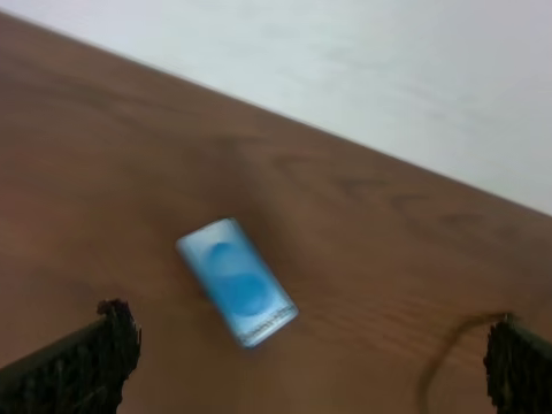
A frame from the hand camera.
Please compute the straight-line distance between the spot at pixel (367, 290) and the spot at pixel (254, 222). [meters]
=> 0.184 m
How far is the spot at pixel (27, 221) away from the spot at pixel (307, 363), in meters?
=> 0.355 m
Am I right that the spot at pixel (539, 303) is closer to the camera than the spot at pixel (367, 290), or not? Return a boolean.
=> false
the depth at the spot at pixel (307, 363), in meters?
=> 0.443 m
How far away from the viewer does the spot at pixel (431, 389) sit, in meters?
=> 0.469 m
